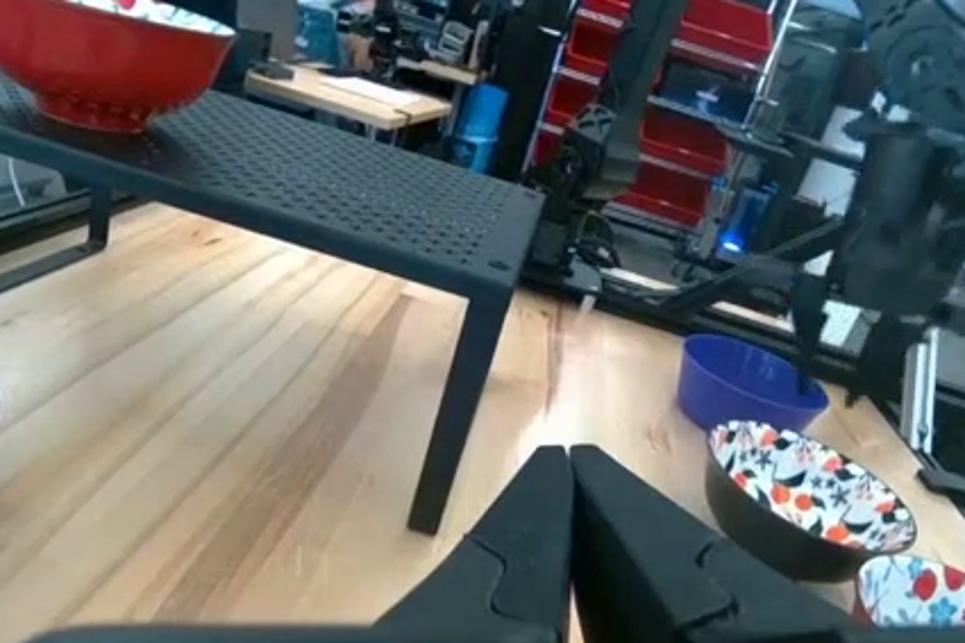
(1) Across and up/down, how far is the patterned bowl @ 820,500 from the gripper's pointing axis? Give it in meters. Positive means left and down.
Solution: [-0.178, 0.174]
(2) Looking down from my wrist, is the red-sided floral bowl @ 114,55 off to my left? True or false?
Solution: true
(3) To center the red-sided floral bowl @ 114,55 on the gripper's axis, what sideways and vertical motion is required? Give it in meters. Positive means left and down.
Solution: [0.176, -0.070]
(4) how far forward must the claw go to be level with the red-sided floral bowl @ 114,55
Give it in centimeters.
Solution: 23.5
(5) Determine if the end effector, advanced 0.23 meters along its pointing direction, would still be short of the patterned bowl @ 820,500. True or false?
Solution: true
